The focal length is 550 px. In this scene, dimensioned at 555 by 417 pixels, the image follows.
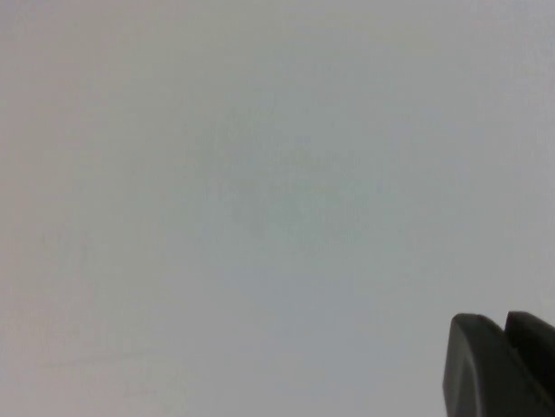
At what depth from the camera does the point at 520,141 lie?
50.1 centimetres

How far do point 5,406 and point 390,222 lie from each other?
432 mm

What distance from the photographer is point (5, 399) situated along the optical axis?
568mm

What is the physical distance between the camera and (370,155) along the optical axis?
0.52 meters

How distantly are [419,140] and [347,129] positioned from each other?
0.07 metres

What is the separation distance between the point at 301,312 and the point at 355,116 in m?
0.19

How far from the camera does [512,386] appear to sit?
0.270ft

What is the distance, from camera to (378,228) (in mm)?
517

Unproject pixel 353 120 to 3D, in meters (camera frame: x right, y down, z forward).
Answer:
(0.072, -0.083, 0.518)

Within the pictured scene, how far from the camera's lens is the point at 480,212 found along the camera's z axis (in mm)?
505

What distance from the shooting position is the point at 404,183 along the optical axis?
0.51 meters

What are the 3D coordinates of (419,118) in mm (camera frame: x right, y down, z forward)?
(132, -84, 511)

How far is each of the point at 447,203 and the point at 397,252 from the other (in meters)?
0.07

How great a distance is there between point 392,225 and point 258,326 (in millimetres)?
162

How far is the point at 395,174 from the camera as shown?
514mm

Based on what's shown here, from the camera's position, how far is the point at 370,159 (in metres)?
0.52

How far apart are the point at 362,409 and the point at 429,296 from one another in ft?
0.41

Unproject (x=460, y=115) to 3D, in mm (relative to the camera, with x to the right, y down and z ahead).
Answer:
(168, -86, 507)
